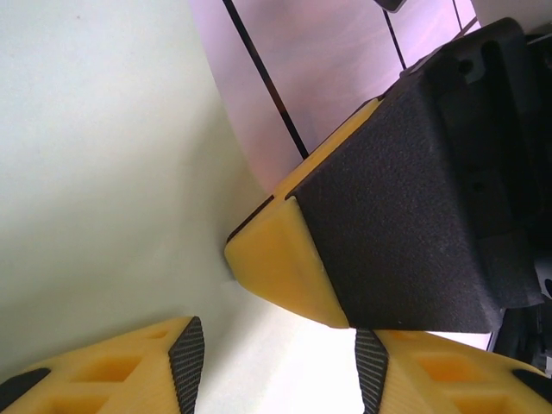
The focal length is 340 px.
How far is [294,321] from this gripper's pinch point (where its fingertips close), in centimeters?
3.4

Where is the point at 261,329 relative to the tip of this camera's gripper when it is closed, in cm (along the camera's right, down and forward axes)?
(-0.6, 0.7, 2.2)

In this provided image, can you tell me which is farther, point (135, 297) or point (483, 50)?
point (135, 297)

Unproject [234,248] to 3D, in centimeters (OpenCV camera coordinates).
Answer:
(-1.2, 1.2, 10.0)

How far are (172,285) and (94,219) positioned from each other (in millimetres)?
28

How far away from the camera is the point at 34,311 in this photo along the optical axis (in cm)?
7.5

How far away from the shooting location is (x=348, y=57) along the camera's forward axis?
0.15 metres

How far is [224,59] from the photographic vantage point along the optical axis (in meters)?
0.11

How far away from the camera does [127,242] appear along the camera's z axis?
0.09m

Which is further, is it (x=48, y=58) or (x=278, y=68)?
(x=278, y=68)

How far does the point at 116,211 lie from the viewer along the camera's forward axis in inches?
3.43

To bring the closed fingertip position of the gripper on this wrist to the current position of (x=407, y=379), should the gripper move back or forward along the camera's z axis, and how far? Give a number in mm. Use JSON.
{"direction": "back", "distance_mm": 34}

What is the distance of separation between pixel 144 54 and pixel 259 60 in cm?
4.2

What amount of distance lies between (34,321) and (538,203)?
0.370ft

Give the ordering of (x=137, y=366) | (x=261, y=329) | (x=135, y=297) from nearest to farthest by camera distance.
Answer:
(x=137, y=366), (x=135, y=297), (x=261, y=329)

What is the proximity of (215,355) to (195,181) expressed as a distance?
0.175 ft

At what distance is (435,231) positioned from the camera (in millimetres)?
69

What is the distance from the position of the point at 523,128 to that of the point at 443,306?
0.133 ft

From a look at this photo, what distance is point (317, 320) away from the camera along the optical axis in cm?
8.6

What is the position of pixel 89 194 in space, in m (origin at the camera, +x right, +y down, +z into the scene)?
(-0.045, -0.004, 0.083)

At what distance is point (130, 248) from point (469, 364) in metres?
0.08

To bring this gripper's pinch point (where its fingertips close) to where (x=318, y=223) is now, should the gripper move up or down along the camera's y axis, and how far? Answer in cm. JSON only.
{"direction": "up", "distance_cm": 3.1}

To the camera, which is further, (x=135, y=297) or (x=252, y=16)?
(x=252, y=16)

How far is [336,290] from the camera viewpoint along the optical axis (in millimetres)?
79

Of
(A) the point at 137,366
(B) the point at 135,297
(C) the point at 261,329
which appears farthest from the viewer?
(C) the point at 261,329

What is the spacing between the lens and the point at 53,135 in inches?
3.10

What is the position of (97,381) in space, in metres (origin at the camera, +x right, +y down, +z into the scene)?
(-0.032, 0.031, 0.061)
